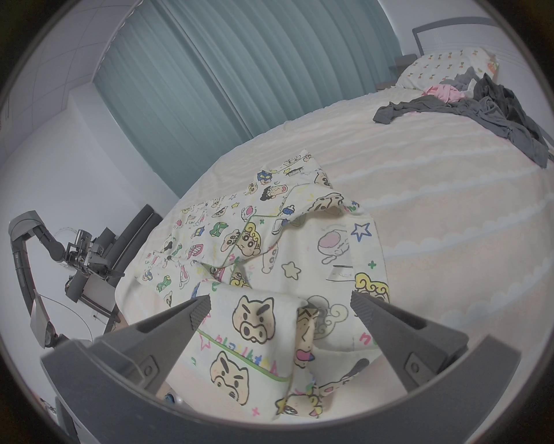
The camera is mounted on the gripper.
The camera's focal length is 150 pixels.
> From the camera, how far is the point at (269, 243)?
8.2 in
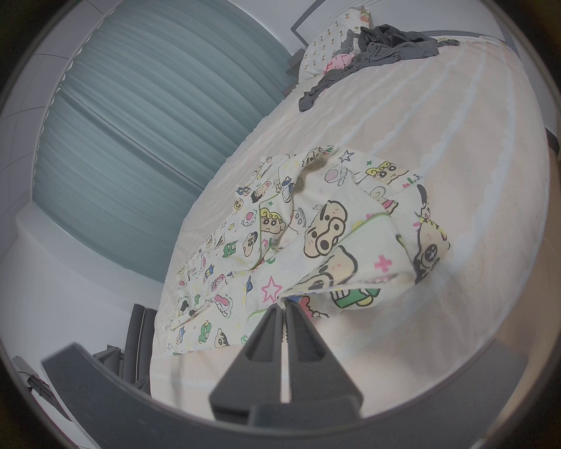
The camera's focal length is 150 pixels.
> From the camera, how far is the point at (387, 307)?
3.4 in
